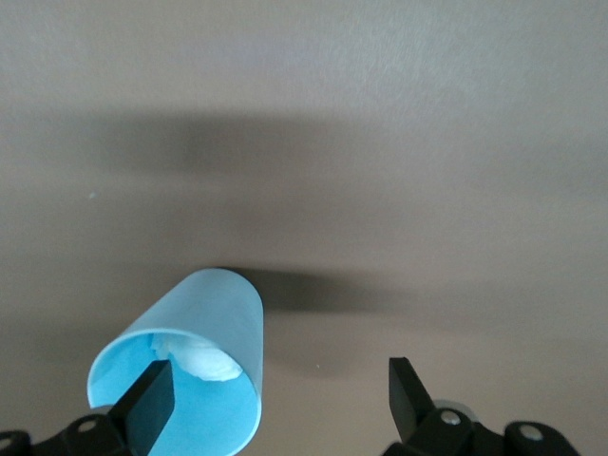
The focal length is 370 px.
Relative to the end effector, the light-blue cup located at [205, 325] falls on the left.
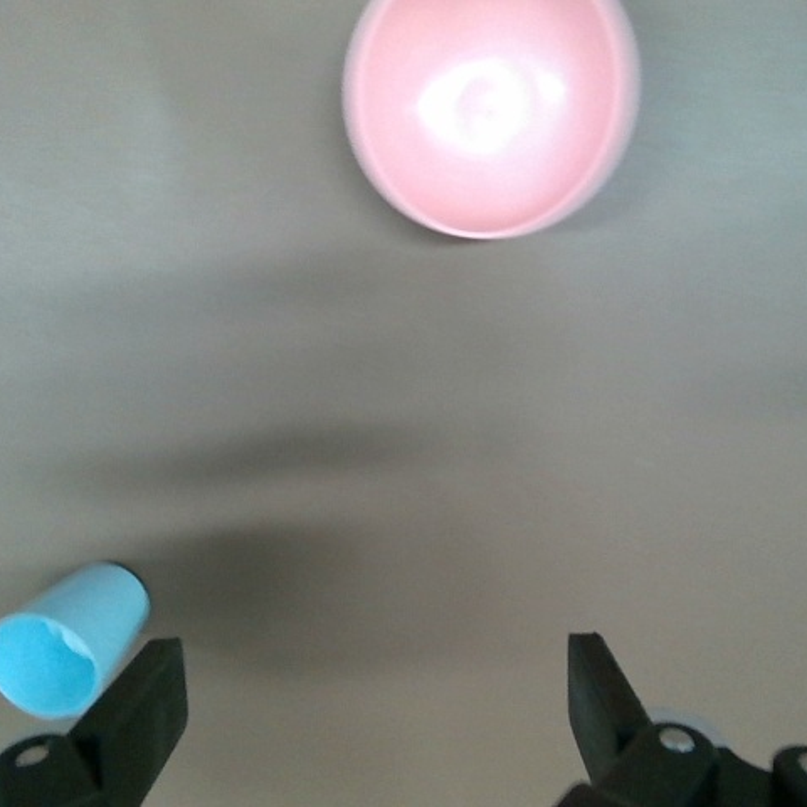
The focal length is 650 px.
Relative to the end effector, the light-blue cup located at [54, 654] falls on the left.
